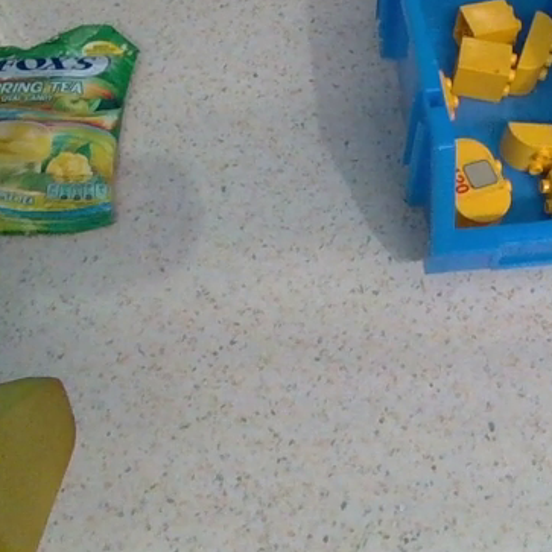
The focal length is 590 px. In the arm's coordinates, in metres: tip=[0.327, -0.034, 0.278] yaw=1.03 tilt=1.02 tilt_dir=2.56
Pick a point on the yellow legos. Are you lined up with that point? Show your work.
Yellow legos: at (484, 69)
Going straight down, the gripper lands at: (335, 510)
Error right in the image ≈ 0.101 m
Error up in the image ≈ 0.287 m
Image right, in the arm's axes = (cos(yaw), sin(yaw)) = (cos(1.03), sin(1.03)) = (0.515, 0.857)
Image up, in the arm's axes = (-sin(yaw), cos(yaw)) = (-0.857, 0.515)
Move = error right × image right + error up × image up = 0.101 × (0.515, 0.857) + 0.287 × (-0.857, 0.515) = (-0.194, 0.234) m
Target = tip + move = (0.327, -0.034) + (-0.194, 0.234) = (0.133, 0.200) m
Distance to move = √((-0.194)² + 0.234²) = 0.304 m
Lined up (within 0.02 m)? 0.304 ≥ 0.02, so no
